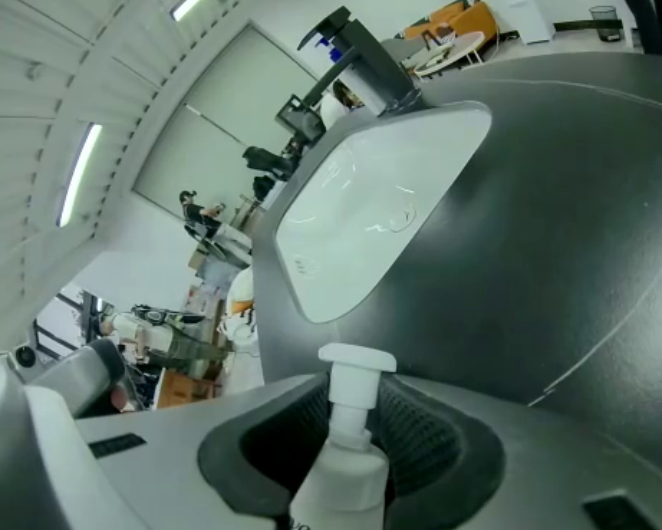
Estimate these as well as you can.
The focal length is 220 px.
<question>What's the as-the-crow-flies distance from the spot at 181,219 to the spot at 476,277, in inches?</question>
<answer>My estimate is 178.6 in.</answer>
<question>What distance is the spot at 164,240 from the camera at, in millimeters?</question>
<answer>That's 3573 mm.</answer>
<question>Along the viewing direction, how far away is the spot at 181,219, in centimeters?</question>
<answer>Somewhere near 358.3 cm.</answer>
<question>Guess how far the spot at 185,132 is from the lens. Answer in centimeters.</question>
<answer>The depth is 308.2 cm.</answer>
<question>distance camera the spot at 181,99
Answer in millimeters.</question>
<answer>About 2797 mm.</answer>
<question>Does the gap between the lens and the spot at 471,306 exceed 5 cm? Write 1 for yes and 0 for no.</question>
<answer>1</answer>
